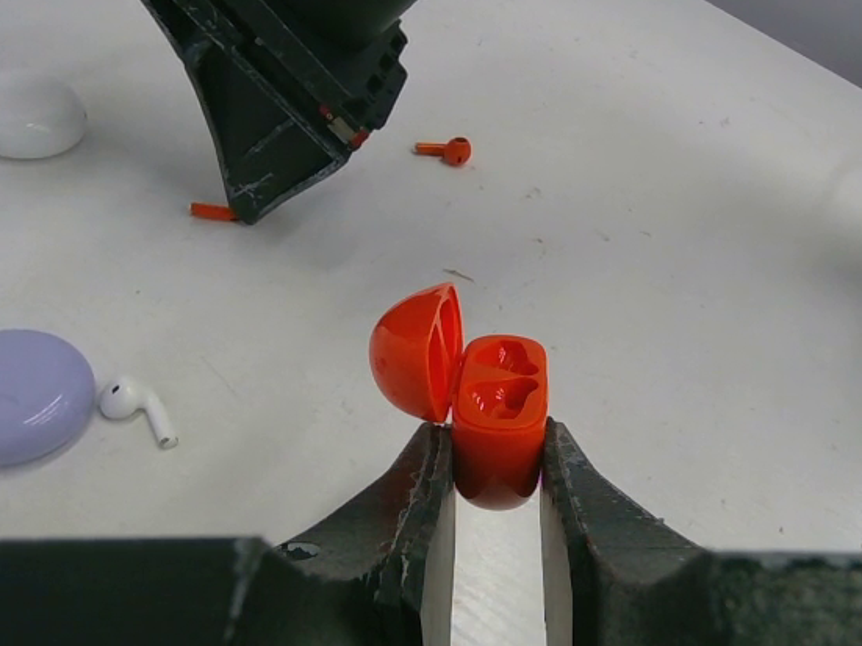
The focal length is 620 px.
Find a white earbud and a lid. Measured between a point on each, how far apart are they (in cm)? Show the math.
White earbud: at (125, 396), depth ≈ 21.9 cm
Lid: at (416, 341), depth ≈ 12.9 cm
Difference across the image ≈ 11.8 cm
Depth difference = 21.9 − 12.9 = 9.0 cm
Total distance = √(difference across the image² + depth difference²) = √(11.8² + 9.0²) = 14.8 cm
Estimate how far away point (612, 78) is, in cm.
46.2
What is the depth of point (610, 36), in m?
0.501
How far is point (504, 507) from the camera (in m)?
0.136
